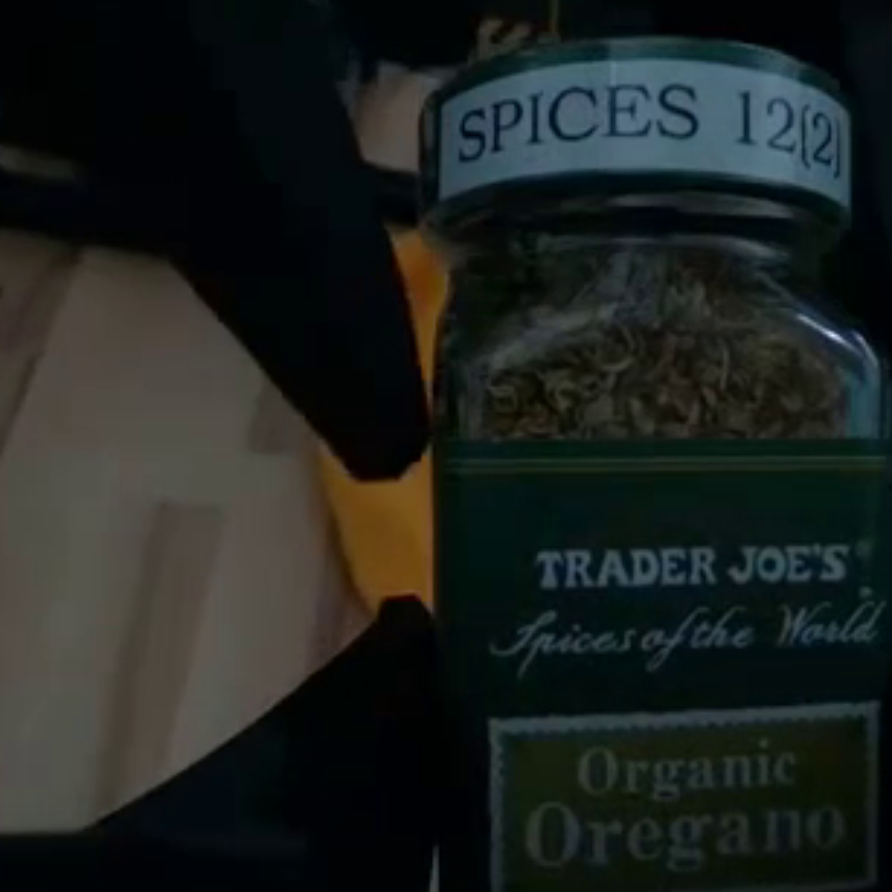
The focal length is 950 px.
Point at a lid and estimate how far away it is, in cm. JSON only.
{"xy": [629, 114], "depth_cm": 8.3}
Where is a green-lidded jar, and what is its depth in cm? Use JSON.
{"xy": [666, 472], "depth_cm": 8.4}
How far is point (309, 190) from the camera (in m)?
0.081
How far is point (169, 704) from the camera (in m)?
0.354
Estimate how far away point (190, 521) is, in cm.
39.4
